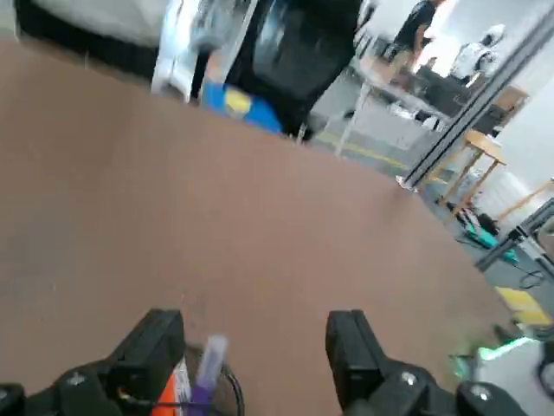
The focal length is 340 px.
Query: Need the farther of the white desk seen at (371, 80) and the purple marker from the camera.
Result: The white desk
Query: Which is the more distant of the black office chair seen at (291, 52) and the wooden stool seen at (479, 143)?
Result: The wooden stool
